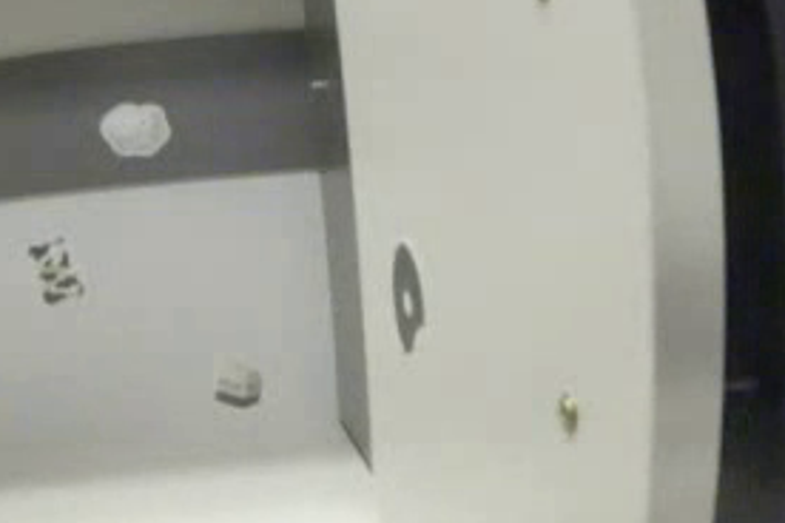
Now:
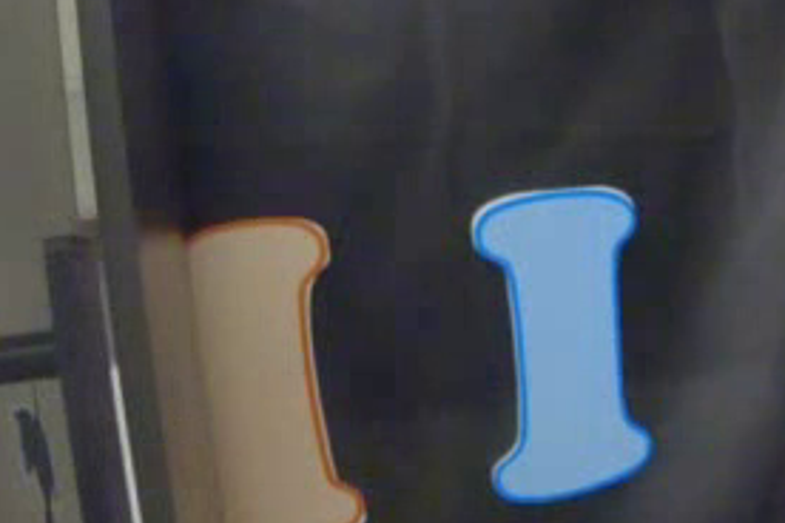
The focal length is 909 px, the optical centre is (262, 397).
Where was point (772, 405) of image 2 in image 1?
out of view
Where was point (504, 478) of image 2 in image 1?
hidden
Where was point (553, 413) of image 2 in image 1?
hidden
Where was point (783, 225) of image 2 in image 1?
out of view
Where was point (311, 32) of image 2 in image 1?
out of view
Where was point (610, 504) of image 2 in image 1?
hidden
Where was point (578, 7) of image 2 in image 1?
out of view
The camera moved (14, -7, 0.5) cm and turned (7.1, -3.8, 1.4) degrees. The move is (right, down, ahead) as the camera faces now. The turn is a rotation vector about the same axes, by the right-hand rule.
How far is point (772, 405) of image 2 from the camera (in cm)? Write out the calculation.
In image 1: out of view, so can't triangulate
Depth ≈ 72.7 cm
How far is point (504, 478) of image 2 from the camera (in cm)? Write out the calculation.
In image 1: hidden, so can't triangulate
Depth ≈ 73.9 cm
